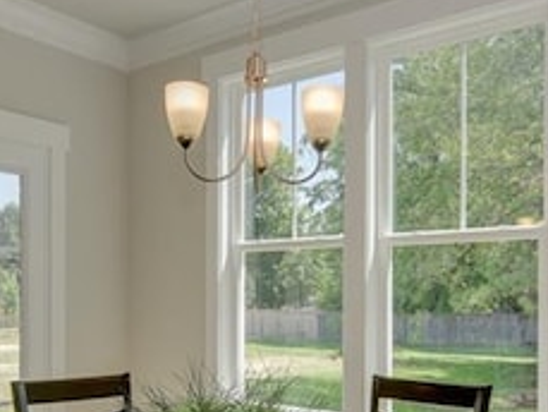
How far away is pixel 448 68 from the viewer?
3173mm

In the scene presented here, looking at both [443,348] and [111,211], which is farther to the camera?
[111,211]

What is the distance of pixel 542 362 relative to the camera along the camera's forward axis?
2.71m

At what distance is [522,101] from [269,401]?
1.88m

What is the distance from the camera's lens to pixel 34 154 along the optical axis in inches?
148

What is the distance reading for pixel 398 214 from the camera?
3242 millimetres

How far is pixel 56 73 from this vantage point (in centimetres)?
393

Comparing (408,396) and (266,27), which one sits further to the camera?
(266,27)

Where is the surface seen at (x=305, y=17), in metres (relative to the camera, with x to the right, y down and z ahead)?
(0.15, -0.92, 3.58)

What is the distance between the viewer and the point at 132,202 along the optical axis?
424 centimetres

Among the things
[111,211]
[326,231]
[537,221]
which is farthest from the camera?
[111,211]

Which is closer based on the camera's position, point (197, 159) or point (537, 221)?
point (537, 221)

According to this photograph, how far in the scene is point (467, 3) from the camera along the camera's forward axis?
3.02 meters

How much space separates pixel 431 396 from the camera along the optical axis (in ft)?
7.36

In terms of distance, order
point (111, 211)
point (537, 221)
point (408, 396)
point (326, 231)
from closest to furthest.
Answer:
1. point (408, 396)
2. point (537, 221)
3. point (326, 231)
4. point (111, 211)

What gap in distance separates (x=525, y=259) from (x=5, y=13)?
110 inches

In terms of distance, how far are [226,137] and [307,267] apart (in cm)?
89

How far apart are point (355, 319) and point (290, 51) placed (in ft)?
4.55

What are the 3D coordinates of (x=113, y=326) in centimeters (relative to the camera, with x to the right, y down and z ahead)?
(-97, 74, 410)

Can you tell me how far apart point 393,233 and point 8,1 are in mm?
2267

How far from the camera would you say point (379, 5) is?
3293 mm

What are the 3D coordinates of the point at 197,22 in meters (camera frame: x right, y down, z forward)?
(-0.42, -0.99, 3.93)

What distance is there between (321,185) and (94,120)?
1483mm
